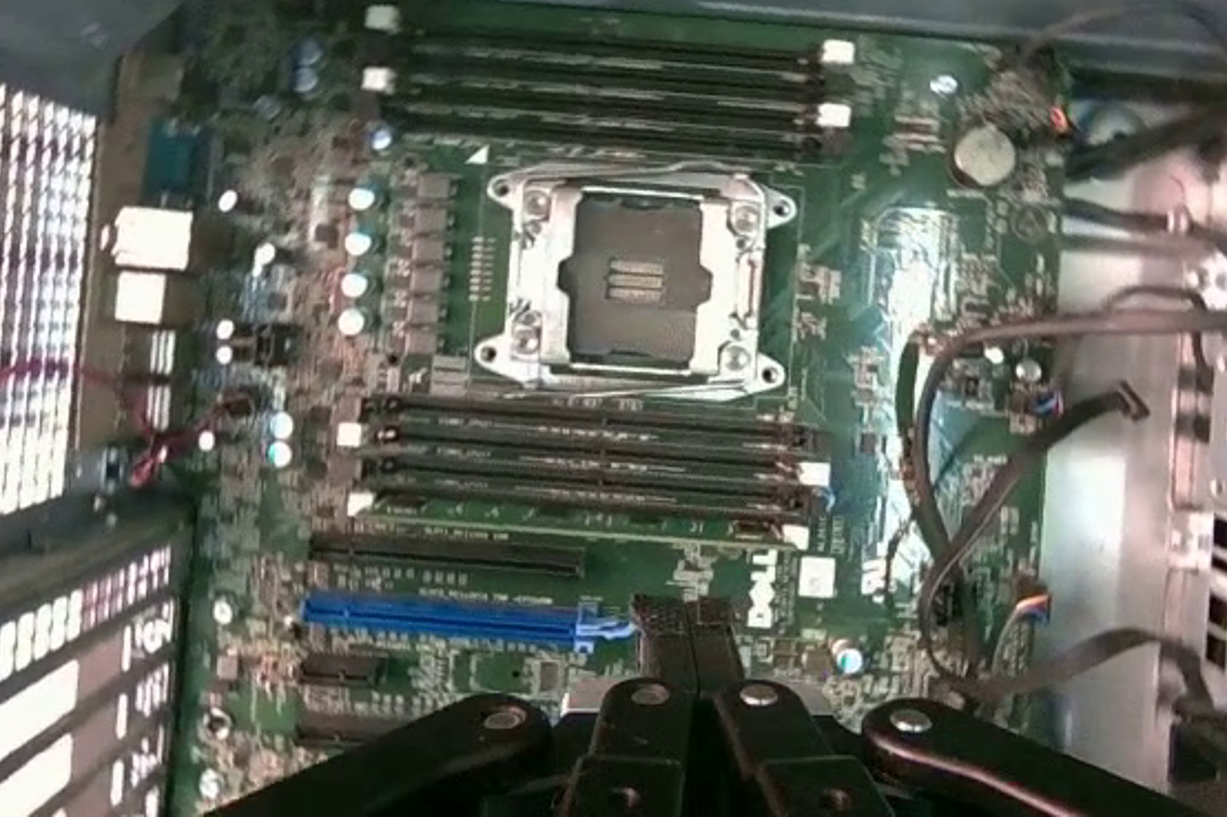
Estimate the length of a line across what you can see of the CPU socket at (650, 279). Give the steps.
True size ≈ 8.4 cm
Edges: (510, 272), (762, 285)
Size in pixels = sqrt((762 - 510)^2 + (285 - 272)^2) = 252 px
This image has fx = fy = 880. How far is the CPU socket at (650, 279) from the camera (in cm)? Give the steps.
Distance = focal length * true size / size in pixels = 880 * 8.4 / 252 = 29.3 cm
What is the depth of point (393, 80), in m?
0.281
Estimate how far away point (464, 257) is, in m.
0.294
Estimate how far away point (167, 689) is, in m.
0.284
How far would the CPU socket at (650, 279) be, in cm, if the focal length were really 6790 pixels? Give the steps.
Distance = focal length * true size / size in pixels = 6790 * 8.4 / 252 = 226.3 cm
